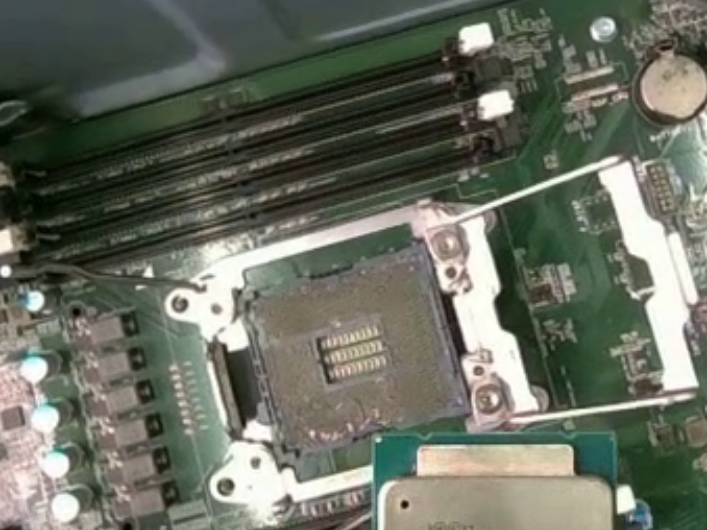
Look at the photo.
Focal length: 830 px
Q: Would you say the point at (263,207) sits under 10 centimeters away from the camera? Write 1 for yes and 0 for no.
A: 0
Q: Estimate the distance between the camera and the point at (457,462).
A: 15.7 centimeters
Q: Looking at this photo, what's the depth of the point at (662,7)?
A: 24.2 centimeters
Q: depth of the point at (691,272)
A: 23.8 centimeters
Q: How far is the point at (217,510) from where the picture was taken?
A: 25.3 centimeters
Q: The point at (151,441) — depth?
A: 25.6 centimeters
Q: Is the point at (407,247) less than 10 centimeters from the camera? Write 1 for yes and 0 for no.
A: 0
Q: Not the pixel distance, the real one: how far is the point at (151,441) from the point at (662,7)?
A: 20.3 centimeters
